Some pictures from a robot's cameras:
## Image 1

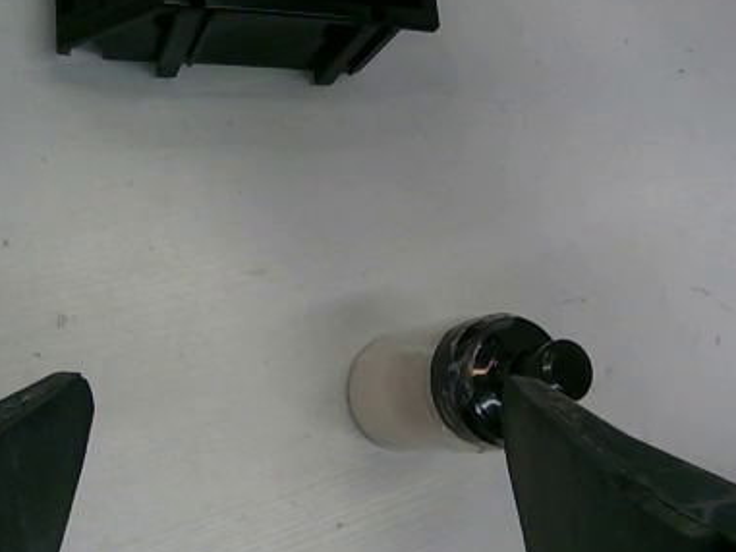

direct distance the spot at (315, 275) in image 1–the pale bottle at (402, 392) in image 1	9.4 cm
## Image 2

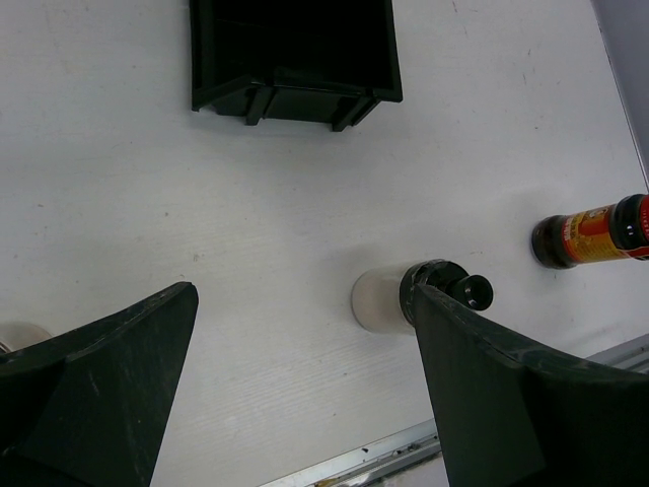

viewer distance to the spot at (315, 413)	36.4 cm
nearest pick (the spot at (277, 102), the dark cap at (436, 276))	the dark cap at (436, 276)
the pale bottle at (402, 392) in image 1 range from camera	35.6 cm
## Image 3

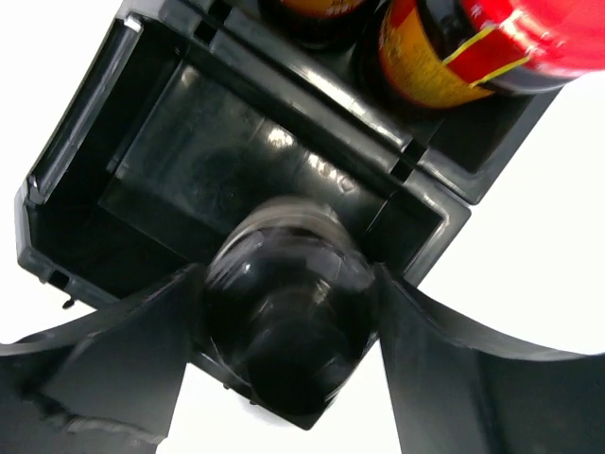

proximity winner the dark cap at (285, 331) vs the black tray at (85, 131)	the dark cap
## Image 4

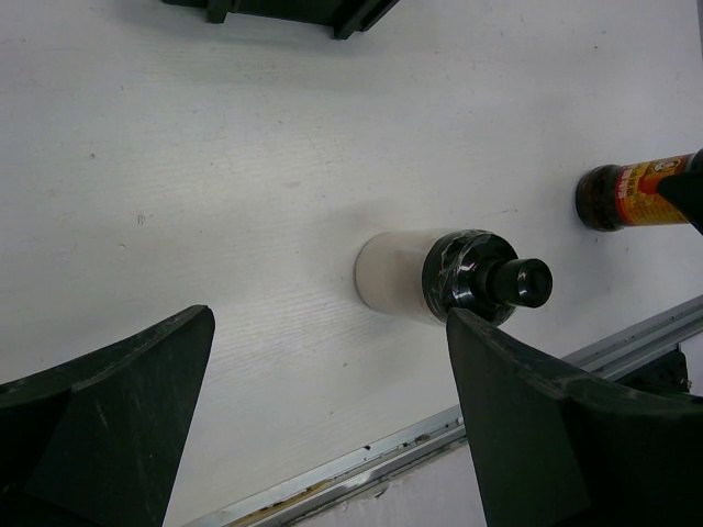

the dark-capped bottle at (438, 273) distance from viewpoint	23.9 cm
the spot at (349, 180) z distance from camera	32.7 cm
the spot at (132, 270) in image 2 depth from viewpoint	33.0 cm
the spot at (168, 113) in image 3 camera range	21.1 cm
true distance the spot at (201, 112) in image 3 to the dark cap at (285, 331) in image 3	16.7 cm
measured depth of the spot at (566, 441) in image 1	11.3 cm
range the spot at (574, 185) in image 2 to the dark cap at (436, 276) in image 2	36.0 cm
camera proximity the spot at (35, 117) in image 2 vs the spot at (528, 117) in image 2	the spot at (35, 117) in image 2
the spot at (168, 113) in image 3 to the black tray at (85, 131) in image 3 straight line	5.0 cm
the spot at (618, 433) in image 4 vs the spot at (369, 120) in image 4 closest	the spot at (618, 433) in image 4
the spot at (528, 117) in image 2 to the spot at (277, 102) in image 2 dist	35.8 cm
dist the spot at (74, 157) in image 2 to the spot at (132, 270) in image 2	10.5 cm
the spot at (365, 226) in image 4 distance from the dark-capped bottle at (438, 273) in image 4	10.6 cm
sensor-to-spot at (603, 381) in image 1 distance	48.7 cm
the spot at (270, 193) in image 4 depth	30.2 cm
